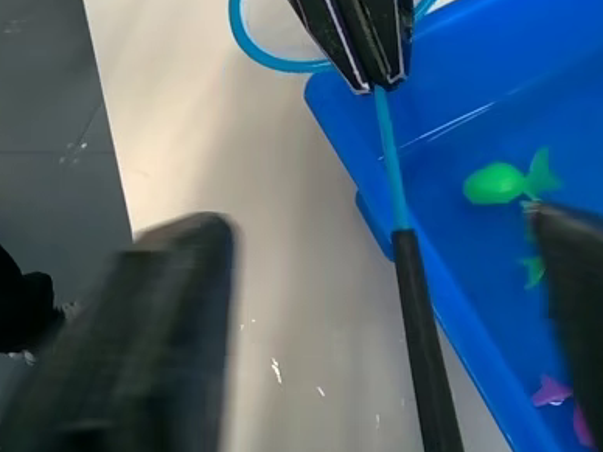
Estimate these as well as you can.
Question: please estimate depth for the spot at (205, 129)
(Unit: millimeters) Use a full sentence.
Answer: The range from the camera to the spot at (205, 129) is 343 mm.

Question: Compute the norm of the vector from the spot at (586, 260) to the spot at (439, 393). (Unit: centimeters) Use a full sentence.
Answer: The distance separating the spot at (586, 260) and the spot at (439, 393) is roughly 3 cm.

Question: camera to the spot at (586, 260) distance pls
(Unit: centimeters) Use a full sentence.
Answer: The camera sees the spot at (586, 260) at a depth of 8 cm.

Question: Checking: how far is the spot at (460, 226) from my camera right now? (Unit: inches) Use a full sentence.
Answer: The camera sees the spot at (460, 226) at a depth of 9 in.

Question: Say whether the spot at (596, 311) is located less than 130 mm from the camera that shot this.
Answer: yes

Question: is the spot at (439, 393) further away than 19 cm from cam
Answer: no

